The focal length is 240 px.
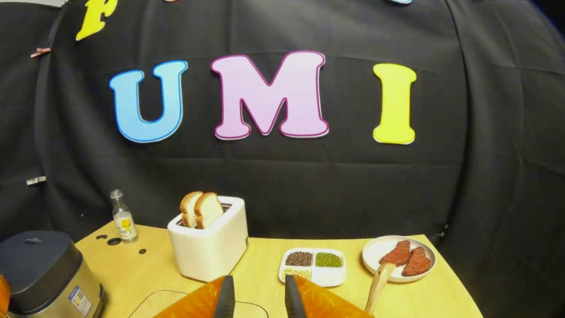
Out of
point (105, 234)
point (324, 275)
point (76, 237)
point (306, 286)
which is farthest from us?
point (76, 237)

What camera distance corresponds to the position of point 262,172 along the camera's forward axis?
72.6cm

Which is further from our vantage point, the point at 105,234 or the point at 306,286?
the point at 105,234

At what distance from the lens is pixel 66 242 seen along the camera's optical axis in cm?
24.8

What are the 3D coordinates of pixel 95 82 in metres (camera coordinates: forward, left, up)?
(0.637, 0.703, 0.354)

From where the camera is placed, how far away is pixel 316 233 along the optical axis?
75.6 centimetres

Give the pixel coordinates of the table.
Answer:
[432, 314]

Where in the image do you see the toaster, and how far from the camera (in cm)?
(208, 243), 42.7 cm

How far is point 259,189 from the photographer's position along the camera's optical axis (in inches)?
28.94

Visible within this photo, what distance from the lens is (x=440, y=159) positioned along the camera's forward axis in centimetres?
71.3

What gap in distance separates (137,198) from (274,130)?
22.92 inches

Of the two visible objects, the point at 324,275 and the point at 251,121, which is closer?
the point at 324,275

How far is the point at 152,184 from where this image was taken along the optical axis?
735 mm

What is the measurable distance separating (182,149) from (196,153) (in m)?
0.051

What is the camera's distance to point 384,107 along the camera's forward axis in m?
0.690

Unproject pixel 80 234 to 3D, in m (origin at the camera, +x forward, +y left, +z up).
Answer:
(0.694, 0.898, -0.370)

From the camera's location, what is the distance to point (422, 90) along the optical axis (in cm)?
67.8

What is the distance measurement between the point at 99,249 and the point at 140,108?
21.90 inches

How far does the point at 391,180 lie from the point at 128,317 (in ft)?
2.763
